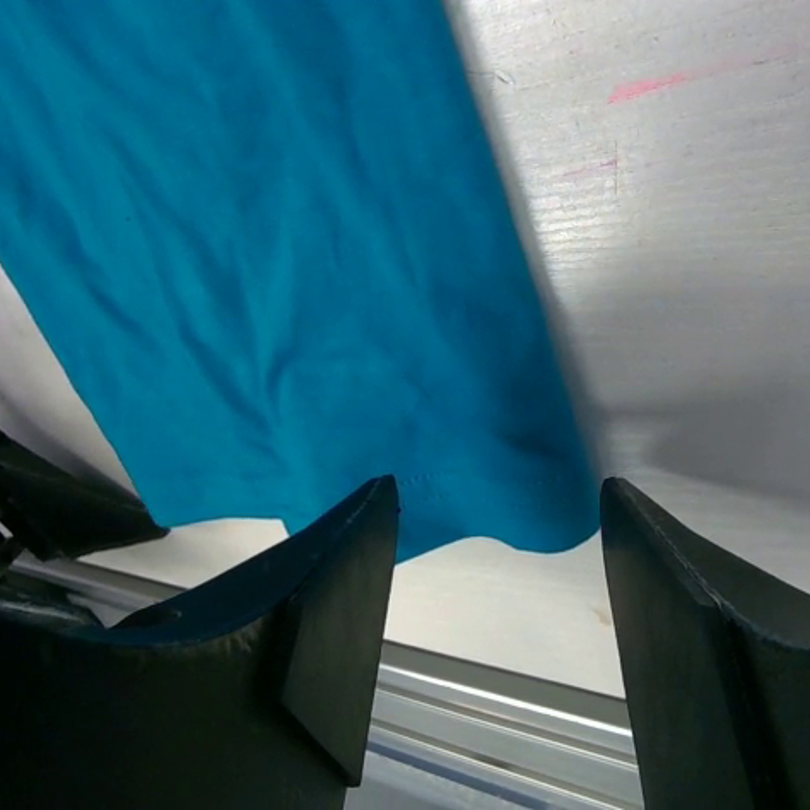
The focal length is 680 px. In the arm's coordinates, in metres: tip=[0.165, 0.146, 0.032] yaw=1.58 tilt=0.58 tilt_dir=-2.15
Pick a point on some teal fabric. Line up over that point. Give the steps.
Teal fabric: pixel (234, 195)
Going straight down, the gripper lands at: (536, 447)
Error right in the picture ≈ -0.084 m
Error up in the picture ≈ 0.051 m
Picture right, in the arm's axes = (cos(yaw), sin(yaw)) = (cos(1.58), sin(1.58)) = (-0.009, 1.000)
Picture up, in the arm's axes = (-sin(yaw), cos(yaw)) = (-1.000, -0.009)
Move = error right × picture right + error up × picture up = -0.084 × (-0.009, 1.000) + 0.051 × (-1.000, -0.009) = (-0.050, -0.084) m
Goal = tip + move = (0.165, 0.146) + (-0.050, -0.084) = (0.115, 0.062) m
Length of the move = √((-0.050)² + (-0.084)²) = 0.098 m
Lined up already (within 0.02 m)? 0.098 ≥ 0.02, so no
